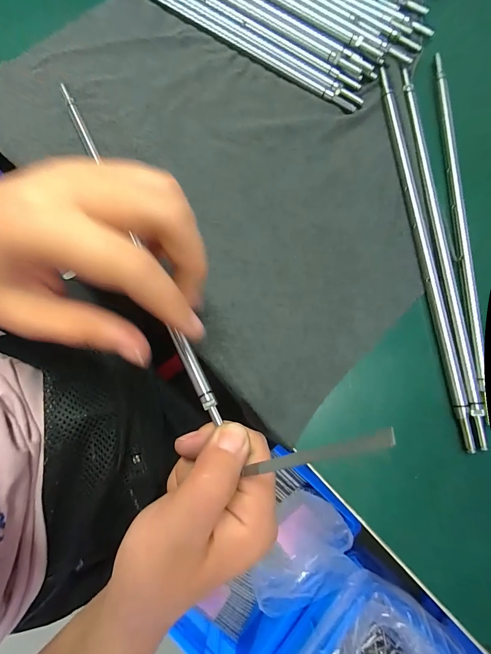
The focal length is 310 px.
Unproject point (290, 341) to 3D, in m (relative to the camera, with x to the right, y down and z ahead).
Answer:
(0.029, 0.009, 0.201)

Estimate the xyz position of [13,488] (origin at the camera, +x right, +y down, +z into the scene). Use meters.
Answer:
(-0.164, 0.115, 0.220)

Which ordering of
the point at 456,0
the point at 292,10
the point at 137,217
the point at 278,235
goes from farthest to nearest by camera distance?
the point at 456,0 > the point at 292,10 > the point at 278,235 > the point at 137,217

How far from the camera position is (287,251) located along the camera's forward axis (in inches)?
8.57

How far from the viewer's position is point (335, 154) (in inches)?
9.12

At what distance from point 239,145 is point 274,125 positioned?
3.1 cm

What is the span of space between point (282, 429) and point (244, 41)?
29.8cm

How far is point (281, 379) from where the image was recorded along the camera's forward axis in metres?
0.196

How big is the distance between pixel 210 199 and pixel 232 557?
210mm

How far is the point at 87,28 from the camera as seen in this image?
0.819 feet

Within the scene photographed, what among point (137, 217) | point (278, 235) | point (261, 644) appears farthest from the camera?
point (261, 644)

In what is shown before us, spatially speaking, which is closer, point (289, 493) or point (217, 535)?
point (217, 535)

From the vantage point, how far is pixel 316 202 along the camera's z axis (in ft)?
0.740

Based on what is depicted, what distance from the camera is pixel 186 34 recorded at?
0.251 meters

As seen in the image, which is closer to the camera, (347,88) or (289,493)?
(347,88)

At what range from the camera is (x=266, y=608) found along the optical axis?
19.63 inches

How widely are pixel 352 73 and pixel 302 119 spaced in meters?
0.056

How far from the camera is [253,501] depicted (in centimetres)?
14.2

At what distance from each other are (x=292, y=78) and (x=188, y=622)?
917mm

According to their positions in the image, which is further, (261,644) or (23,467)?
(261,644)

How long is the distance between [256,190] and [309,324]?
0.104 meters

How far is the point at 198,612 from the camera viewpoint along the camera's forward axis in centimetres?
67.3

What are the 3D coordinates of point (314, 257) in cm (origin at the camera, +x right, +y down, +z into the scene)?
(4.8, -4.8, 21.6)
